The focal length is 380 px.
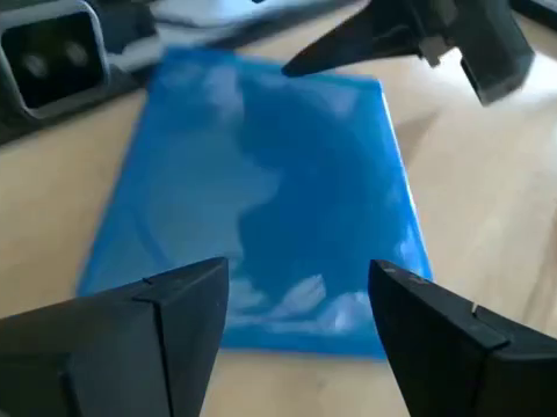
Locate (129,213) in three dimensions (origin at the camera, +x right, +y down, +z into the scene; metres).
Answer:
(-0.063, 0.002, 0.158)

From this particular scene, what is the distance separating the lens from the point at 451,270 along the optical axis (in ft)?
0.577

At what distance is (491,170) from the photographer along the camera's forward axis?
229mm

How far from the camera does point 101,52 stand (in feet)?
0.579

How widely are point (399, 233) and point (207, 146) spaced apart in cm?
10.3

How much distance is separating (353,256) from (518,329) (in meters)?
0.099

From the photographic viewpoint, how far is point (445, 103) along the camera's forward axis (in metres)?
0.265

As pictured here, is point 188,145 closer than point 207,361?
No

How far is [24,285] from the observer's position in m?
0.132

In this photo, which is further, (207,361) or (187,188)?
(187,188)

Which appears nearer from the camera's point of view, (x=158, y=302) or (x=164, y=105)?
(x=158, y=302)

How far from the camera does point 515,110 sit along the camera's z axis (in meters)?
0.279

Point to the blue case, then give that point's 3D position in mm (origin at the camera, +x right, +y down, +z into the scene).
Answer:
(261, 238), at (-7, 13, 162)

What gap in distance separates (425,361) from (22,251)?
5.63 inches

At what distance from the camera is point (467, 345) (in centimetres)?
6.3

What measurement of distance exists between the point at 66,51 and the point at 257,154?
0.320 ft

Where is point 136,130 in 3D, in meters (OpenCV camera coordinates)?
(-0.072, -0.039, 0.187)

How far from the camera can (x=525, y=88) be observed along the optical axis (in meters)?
0.302
